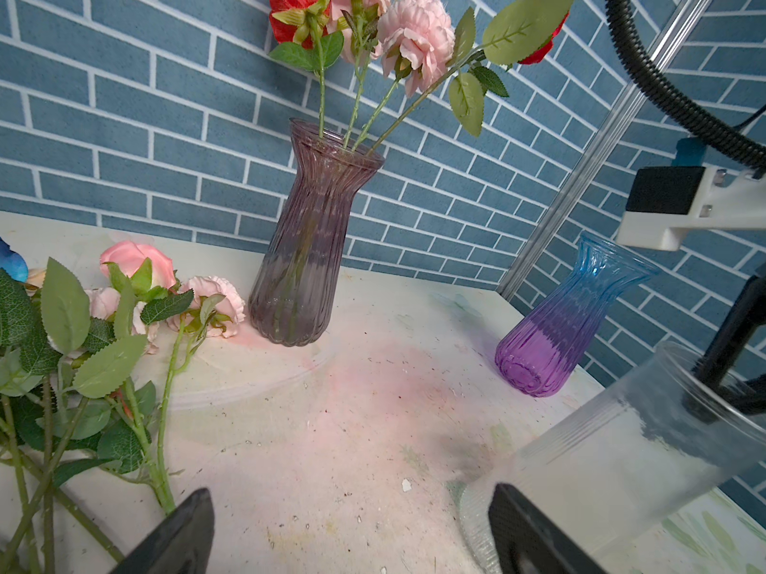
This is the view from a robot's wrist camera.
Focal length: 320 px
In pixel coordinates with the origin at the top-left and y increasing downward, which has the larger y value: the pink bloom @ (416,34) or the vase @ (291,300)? The vase.
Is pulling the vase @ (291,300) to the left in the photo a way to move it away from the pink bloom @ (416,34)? Yes.
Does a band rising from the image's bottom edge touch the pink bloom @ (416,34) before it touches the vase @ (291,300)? No.
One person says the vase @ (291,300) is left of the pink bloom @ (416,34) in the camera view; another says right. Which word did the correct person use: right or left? Left.
